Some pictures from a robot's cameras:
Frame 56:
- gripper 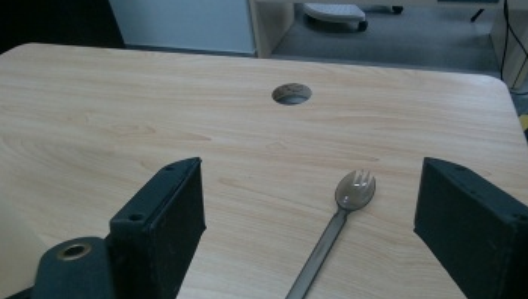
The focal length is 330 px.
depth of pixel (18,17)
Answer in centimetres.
137.3 cm
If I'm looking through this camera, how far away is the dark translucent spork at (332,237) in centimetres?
25.0 cm
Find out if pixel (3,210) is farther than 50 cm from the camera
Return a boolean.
false
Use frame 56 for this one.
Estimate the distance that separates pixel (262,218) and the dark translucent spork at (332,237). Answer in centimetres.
6.4 cm
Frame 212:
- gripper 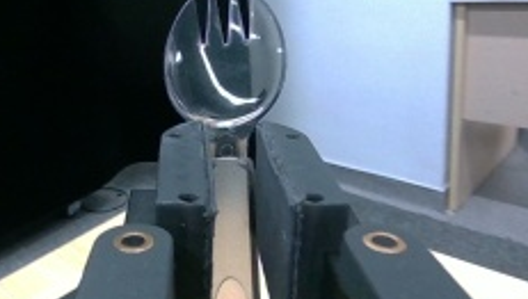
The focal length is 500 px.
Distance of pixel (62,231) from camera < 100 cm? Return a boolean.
false
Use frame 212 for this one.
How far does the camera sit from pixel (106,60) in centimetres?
164.1 cm
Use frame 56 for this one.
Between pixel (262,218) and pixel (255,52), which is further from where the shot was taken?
pixel (255,52)
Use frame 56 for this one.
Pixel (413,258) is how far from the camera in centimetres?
23.6 cm
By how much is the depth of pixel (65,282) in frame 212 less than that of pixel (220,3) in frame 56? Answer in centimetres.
102.6 cm
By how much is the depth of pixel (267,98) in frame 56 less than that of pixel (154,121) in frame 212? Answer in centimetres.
143.1 cm
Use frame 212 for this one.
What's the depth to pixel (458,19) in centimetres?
147.5 cm
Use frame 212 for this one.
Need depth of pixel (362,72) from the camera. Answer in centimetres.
172.8 cm
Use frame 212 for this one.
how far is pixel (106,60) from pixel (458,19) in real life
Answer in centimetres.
109.3 cm
